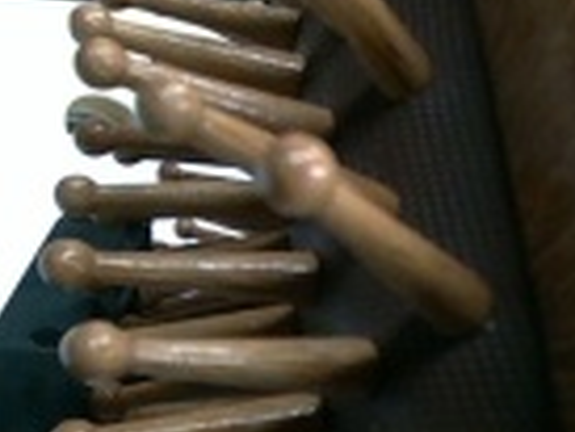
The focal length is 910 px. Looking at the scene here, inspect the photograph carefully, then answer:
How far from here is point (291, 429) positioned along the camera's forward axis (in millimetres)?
81

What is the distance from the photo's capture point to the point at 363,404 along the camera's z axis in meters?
0.08

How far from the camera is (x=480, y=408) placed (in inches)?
2.64

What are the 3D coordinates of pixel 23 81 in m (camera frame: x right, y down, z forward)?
(-0.126, -0.064, 0.438)

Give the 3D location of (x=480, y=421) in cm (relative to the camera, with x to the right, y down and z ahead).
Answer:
(1.4, 1.5, 6.7)

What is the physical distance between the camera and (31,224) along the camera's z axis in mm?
380

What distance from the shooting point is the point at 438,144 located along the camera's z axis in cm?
7.5

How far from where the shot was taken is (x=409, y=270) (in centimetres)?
6.9

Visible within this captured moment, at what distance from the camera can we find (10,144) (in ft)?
1.30

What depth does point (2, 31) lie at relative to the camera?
447 mm

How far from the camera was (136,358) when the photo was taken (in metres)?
0.08

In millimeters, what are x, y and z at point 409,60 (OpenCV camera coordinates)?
(10, -13, 78)
